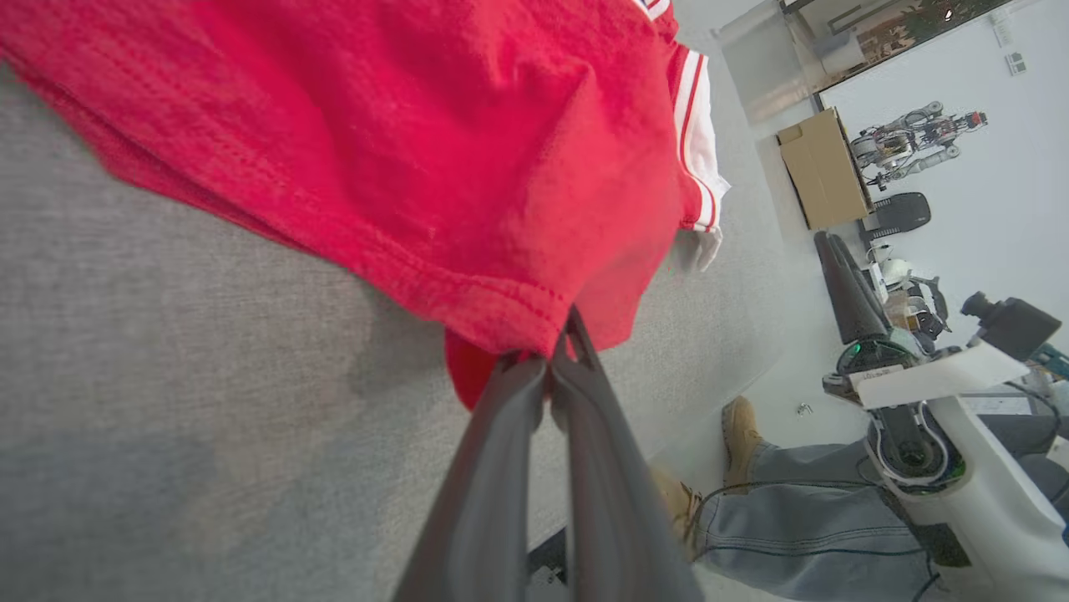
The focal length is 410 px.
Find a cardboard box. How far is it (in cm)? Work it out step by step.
Position in the image: (814, 145)
Edge pixels: (804, 120), (843, 222)
Span in the image = sqrt((843 - 804)**2 + (222 - 120)**2) = 109 px
Real span ~ 61.1 cm
Distance = focal length * real span / span in the image = 410 * 61.1 / 109 = 229.8 cm
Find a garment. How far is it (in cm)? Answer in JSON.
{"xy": [454, 143], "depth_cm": 15.3}
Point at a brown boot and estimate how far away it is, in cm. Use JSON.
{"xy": [740, 420], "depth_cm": 102.8}
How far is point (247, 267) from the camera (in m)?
0.123
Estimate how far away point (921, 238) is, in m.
3.274
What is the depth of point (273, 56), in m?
0.129
